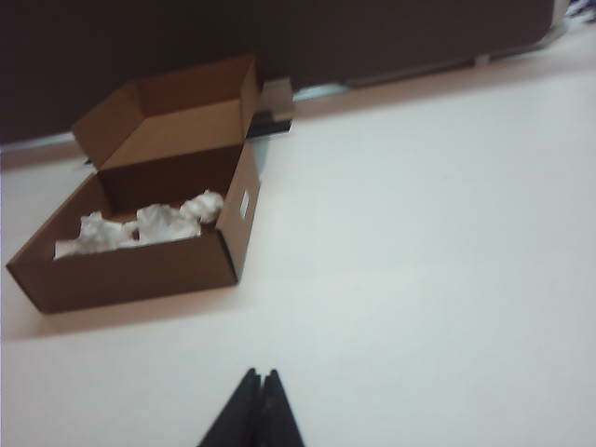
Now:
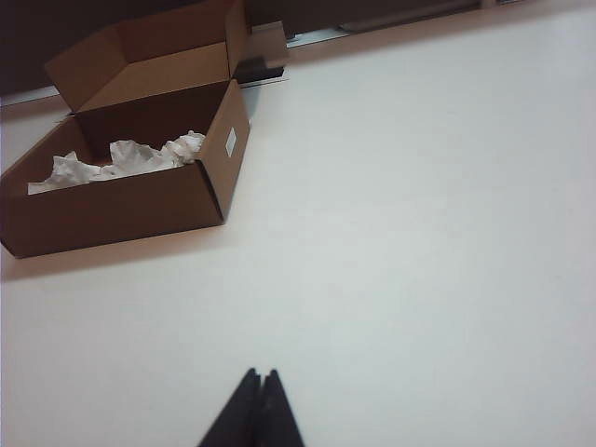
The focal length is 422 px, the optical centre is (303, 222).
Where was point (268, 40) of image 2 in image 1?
[276, 94]
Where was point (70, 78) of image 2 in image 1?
[93, 138]
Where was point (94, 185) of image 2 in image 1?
[121, 252]
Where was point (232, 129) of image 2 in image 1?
[245, 191]
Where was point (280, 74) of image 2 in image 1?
[288, 128]
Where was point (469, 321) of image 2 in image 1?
[465, 393]
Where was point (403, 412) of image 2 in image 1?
out of view
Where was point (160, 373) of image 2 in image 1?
[184, 437]
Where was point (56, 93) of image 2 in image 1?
[72, 139]
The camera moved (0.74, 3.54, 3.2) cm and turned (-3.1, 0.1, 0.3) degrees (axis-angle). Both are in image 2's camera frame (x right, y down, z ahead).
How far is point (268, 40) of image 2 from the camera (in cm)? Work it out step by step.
Same point in image 1: (276, 94)
Lens distortion: small
Corrected for the turn = (276, 94) rotated by (3.1, -0.1, -0.3) degrees = (274, 69)
Parallax in y = 69 - 40 = 29 px
Pixels from centre = 69 - 222 = -153 px
Depth = (focal length * move down - pixels from centre * move ahead) / parallax = (422 * 3.54 - (-153) * 3.2) / 29 = (1493.88 - (-489.6)) / 29 = 1983.48 / 29 = 68.4 cm
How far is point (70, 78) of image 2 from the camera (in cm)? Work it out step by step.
Same point in image 1: (93, 138)
Lens distortion: small
Corrected for the turn = (93, 138) rotated by (3.1, -0.1, -0.3) degrees = (89, 115)
Parallax in y = 115 - 78 = 37 px
Pixels from centre = 115 - 222 = -107 px
Depth = (focal length * move down - pixels from centre * move ahead) / parallax = (422 * 3.54 - (-107) * 3.2) / 37 = (1493.88 - (-342.4)) / 37 = 1836.28 / 37 = 49.6 cm
